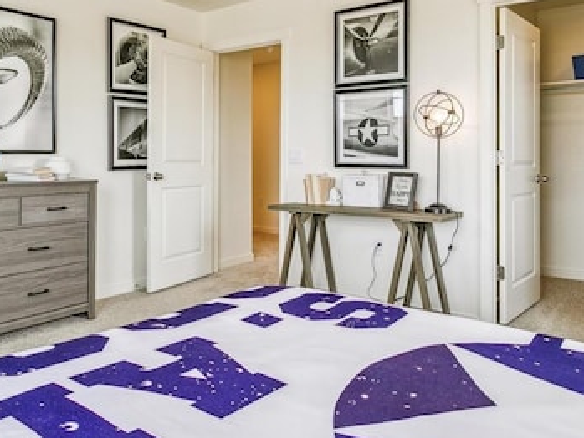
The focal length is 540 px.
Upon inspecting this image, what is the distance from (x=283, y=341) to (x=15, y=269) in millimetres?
2284

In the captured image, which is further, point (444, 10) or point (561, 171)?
point (561, 171)

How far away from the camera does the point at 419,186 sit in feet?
12.6

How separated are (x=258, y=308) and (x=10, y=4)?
2.92m

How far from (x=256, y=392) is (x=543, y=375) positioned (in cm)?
67

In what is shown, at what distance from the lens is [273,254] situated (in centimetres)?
597

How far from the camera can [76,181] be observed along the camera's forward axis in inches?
134

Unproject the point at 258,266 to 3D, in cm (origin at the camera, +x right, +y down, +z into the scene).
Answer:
(-34, 45, 535)

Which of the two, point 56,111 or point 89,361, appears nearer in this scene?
point 89,361

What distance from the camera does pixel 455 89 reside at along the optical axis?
3640mm

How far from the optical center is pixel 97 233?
4.12m

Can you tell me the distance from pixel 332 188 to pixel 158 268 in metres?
1.52

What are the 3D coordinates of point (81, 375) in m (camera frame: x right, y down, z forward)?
(-0.48, 0.35, 1.22)

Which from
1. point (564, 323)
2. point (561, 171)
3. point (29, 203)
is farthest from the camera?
point (561, 171)

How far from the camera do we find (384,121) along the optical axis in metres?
3.92

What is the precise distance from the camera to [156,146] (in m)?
4.19

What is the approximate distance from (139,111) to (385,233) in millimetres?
2189

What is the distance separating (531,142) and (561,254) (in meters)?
1.61

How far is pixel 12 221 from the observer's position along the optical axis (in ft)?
10.1

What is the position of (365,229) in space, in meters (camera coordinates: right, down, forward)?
(0.54, 0.07, 4.11)

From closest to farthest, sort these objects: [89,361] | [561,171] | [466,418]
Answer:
[466,418], [89,361], [561,171]

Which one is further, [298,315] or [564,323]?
[564,323]

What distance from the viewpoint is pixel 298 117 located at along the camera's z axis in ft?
14.1
